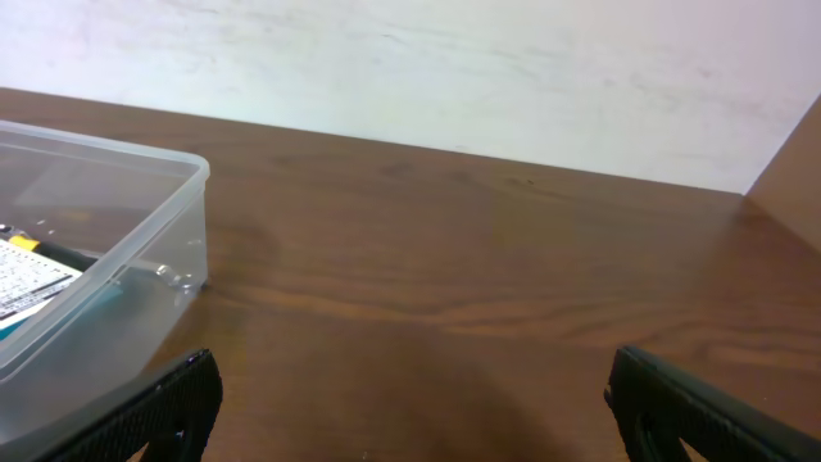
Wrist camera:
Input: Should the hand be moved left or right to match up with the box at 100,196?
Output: left
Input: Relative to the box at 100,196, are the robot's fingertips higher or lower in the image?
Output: lower
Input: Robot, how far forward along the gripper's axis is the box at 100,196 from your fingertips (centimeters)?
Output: 21.0
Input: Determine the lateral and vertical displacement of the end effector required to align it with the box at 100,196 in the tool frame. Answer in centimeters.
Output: left: 22.5, down: 3.2
